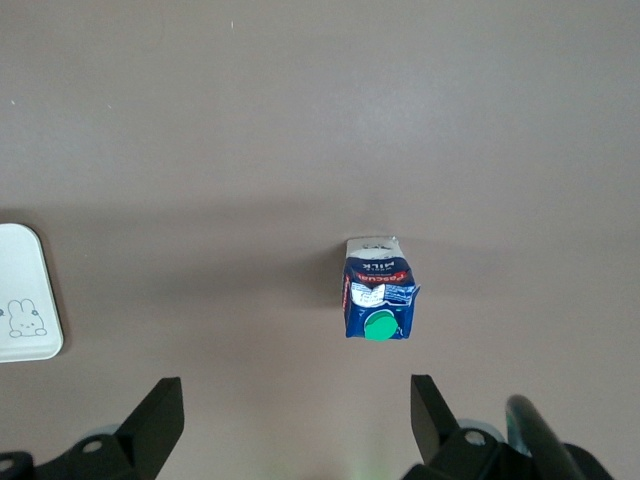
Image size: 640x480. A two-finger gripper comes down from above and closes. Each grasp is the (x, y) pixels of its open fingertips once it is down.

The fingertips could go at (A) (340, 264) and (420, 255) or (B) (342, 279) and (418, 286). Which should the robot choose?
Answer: B

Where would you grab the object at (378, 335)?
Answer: [[338, 300], [422, 303]]

